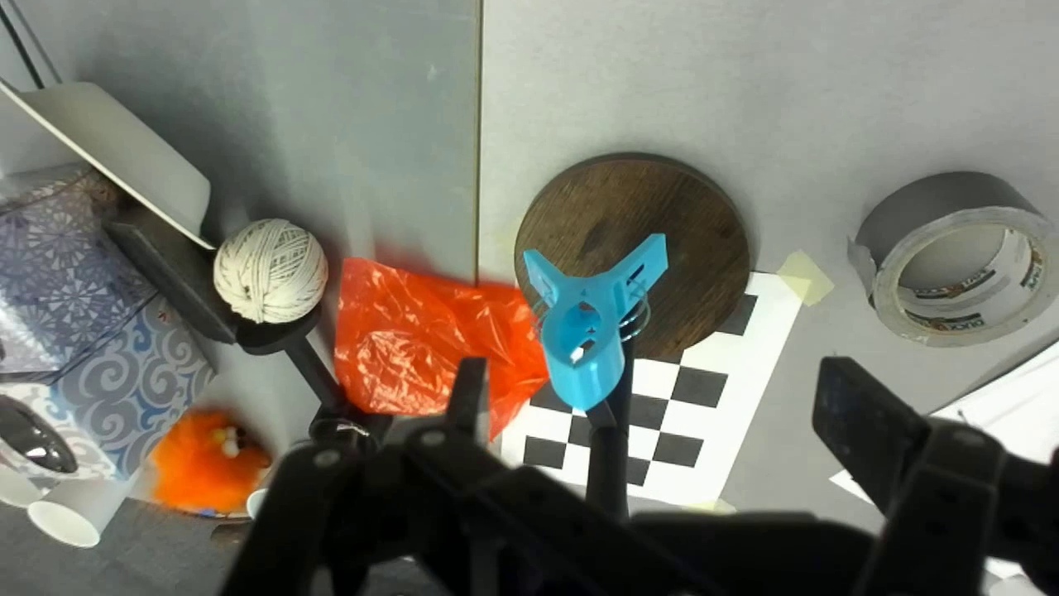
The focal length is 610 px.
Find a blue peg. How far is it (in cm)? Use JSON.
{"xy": [588, 379], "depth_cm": 24.3}
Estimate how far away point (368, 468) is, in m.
0.114
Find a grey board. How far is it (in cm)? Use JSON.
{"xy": [356, 108], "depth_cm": 41.5}
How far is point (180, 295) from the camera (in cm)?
48.8
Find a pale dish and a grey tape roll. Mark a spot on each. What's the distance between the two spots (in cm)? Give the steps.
Pale dish: at (125, 141), depth ≈ 36.7 cm
Grey tape roll: at (927, 202), depth ≈ 35.5 cm
Gap across the image ≈ 47.8 cm
Depth gap = 36.7 - 35.5 = 1.2 cm
Total distance = √(gap across the image² + depth gap²) = √(47.8² + 1.2²) = 47.8 cm
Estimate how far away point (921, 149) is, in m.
0.367
